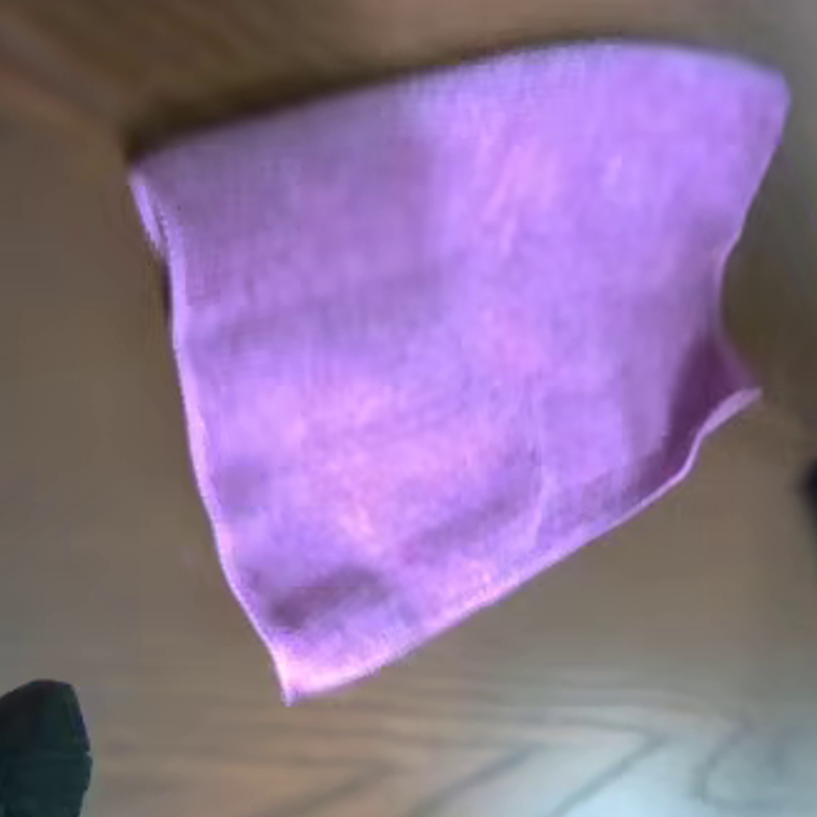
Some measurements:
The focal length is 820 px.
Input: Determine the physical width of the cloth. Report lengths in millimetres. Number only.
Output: 203
